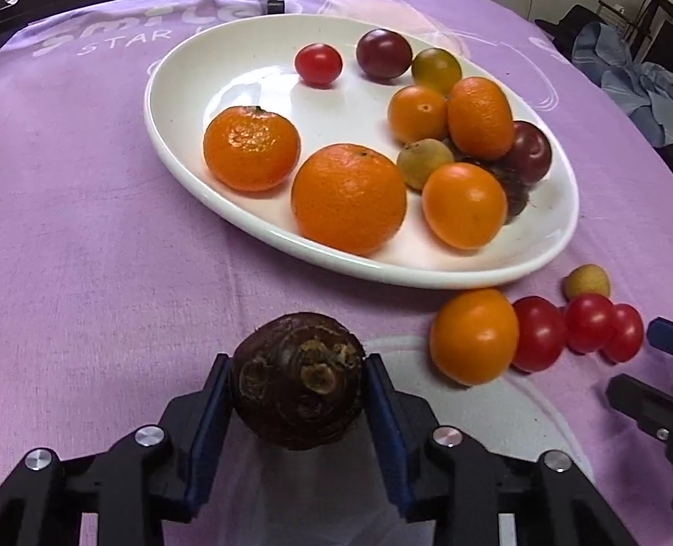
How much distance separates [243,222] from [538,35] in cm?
58.3

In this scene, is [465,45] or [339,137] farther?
[465,45]

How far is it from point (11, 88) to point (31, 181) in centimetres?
14.6

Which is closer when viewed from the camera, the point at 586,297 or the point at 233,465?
the point at 233,465

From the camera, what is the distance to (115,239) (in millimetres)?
150

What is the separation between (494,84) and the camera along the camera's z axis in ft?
0.555

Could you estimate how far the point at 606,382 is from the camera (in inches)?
6.13

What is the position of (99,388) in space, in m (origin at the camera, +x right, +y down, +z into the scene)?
(-0.086, 0.043, 0.115)

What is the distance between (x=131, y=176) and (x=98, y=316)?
3.14 inches

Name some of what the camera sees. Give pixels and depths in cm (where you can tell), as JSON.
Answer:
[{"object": "white oval plate", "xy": [186, 156]}, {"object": "dark brown round fruit", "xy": [298, 381], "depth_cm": 10.1}]

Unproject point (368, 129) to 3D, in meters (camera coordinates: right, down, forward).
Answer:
(0.021, -0.086, 0.217)

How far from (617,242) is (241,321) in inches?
9.97

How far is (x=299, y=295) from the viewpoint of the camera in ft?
0.497

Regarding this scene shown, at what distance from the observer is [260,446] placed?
0.389ft

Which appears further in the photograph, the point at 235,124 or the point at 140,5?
the point at 140,5

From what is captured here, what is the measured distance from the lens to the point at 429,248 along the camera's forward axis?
169 mm

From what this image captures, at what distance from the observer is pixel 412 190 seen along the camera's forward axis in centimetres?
19.1

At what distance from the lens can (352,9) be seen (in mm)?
337
